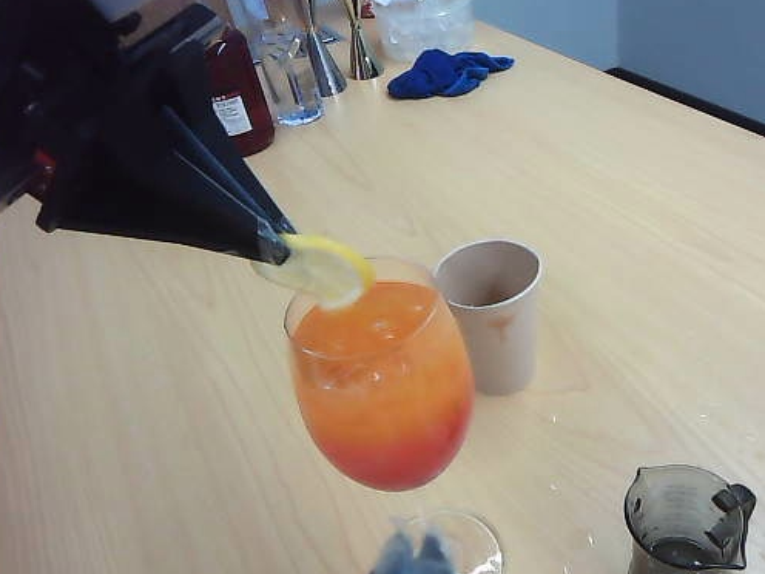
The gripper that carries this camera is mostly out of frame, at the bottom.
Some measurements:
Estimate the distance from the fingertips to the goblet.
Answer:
18.1 cm.
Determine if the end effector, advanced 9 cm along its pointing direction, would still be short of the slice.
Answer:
Yes.
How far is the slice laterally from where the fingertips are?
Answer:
Maybe 6.0 cm left.
